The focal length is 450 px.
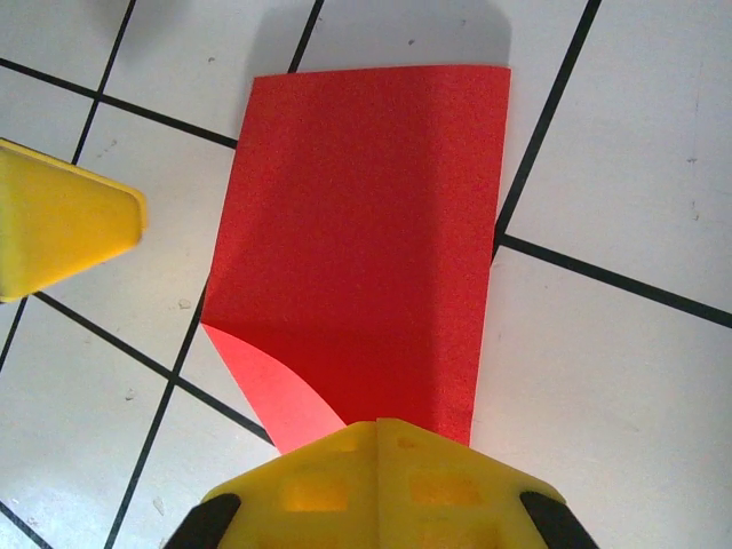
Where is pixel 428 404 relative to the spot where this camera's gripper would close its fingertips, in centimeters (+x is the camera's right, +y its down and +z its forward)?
(1.9, 0.7, 5.6)

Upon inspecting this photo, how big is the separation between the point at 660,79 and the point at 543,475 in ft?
0.419

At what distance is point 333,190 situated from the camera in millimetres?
166

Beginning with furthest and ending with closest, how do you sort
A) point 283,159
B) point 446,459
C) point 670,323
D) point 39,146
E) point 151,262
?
point 39,146 → point 151,262 → point 283,159 → point 670,323 → point 446,459

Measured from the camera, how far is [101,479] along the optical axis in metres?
0.197

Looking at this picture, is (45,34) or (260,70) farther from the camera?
(45,34)

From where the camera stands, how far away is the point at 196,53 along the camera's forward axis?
19.8cm

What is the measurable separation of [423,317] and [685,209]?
8.5 centimetres

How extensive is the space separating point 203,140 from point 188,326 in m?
0.080

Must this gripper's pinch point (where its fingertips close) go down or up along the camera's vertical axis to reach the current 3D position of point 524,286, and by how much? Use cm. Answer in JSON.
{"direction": "up", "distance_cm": 3.2}

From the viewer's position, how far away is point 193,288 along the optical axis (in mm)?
189

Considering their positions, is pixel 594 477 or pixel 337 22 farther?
pixel 337 22

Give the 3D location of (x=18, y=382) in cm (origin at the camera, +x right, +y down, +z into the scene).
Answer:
(-17.0, 5.1, 21.9)

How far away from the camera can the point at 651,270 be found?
135 mm

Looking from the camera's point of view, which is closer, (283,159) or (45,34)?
(283,159)

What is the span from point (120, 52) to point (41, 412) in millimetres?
176

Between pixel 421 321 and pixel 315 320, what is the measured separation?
0.126ft

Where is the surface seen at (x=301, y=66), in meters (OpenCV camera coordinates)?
(-0.026, -0.085, 0.180)

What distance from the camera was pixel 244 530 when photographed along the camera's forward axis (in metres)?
0.057

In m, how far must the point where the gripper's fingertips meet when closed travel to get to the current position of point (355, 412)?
0.062

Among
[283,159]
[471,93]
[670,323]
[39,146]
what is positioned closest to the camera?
[670,323]

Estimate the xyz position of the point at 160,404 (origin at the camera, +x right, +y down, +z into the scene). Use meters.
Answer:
(-0.087, 0.053, 0.190)

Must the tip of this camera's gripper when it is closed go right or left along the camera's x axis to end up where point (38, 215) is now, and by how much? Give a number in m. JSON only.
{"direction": "left", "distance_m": 0.077}

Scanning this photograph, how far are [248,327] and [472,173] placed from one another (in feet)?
0.322

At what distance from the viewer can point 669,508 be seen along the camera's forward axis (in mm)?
129

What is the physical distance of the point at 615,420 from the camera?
5.30 inches

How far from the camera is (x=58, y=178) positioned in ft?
0.348
